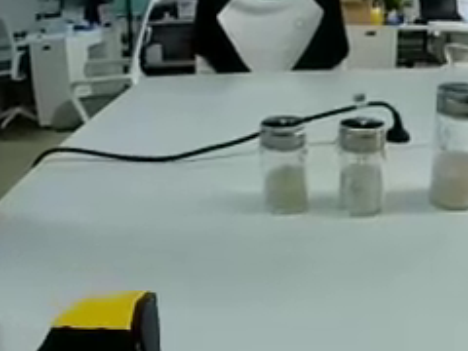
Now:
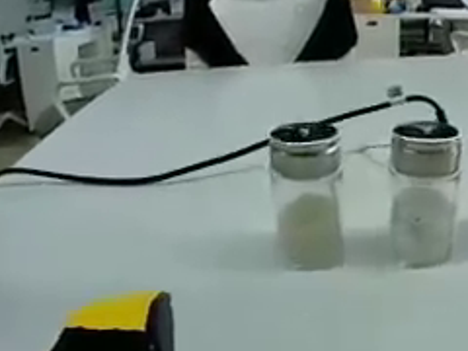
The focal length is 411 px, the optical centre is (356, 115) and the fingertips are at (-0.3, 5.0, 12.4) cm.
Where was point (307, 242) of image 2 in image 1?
[284, 197]
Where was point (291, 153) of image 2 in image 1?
[273, 133]
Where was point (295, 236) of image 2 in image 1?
[275, 193]
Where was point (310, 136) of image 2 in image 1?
[287, 124]
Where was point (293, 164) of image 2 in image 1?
[274, 141]
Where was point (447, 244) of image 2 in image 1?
[377, 201]
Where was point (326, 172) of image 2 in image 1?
[296, 147]
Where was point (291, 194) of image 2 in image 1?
[273, 164]
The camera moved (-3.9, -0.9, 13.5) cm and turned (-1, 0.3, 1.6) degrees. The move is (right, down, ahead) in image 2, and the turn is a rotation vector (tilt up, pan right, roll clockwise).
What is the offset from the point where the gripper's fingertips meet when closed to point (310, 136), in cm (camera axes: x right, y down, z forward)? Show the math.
Match in image 1: (287, 124)
Lens distortion: small
Corrected for the turn = (287, 124) rotated by (1, -0.3, -1.6) degrees = (285, 119)
Disparity in x = 285 − 310 = -25 px
Pixels from centre = 285 − 356 = -71 px
Depth = (focal length × move right − pixels from centre × move ahead) / disparity = (411 × (-3.9) − (-71) × 13.5) / (-25) = (-1602.9 − (-958.5)) / (-25) = -644.4 / (-25) = 25.8 cm
Right of the camera = (x − centre x) × depth / focal length = (310 − 356) × 25.8 / 411 = -2.9 cm
Down from the camera = (y − centre y) × depth / focal length = (136 − 115) × 25.8 / 411 = 1.3 cm
Offset = (right, down, depth) − fingertips = (-2.9, 1.3, 25.8) − (-0.3, 5.0, 12.4) = (-2.6, -3.7, 13.4) cm
If I closed now, would that point be between the fingertips? no
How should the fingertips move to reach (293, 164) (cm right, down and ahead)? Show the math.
Match in image 1: (274, 141)
Lens distortion: small
Corrected for the turn = (274, 141) rotated by (1, -0.3, -1.6) degrees = (273, 136)
Disparity in y = 136 − 164 = -28 px
Pixels from centre = 136 − 115 = 21 px
Depth = (focal length × move down − pixels from centre × move ahead) / disparity = (411 × (-0.9) − 21 × 13.5) / (-28) = (-369.9 − 283.5) / (-28) = -653.4 / (-28) = 23.3 cm
Right of the camera = (x − centre x) × depth / focal length = (293 − 356) × 23.3 / 411 = -3.6 cm
Down from the camera = (y − centre y) × depth / focal length = (164 − 115) × 23.3 / 411 = 2.8 cm
Offset = (right, down, depth) − fingertips = (-3.6, 2.8, 23.3) − (-0.3, 5.0, 12.4) = (-3.3, -2.2, 10.9) cm
If I closed now, would that point be between the fingertips? no
